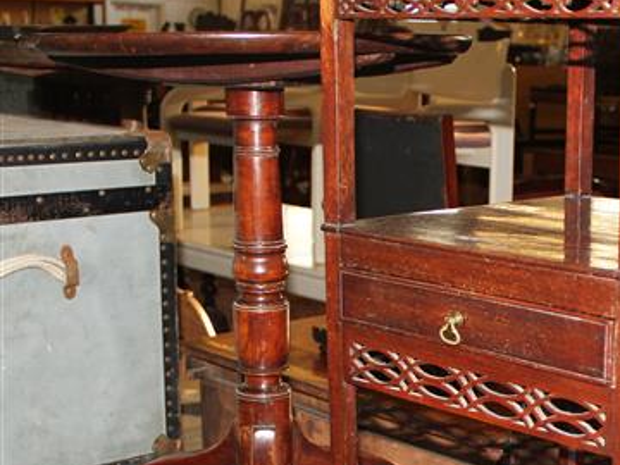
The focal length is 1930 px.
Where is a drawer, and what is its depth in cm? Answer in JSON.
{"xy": [481, 324], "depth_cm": 167.6}
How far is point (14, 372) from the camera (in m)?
2.457
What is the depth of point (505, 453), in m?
2.414
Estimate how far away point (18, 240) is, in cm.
241.7
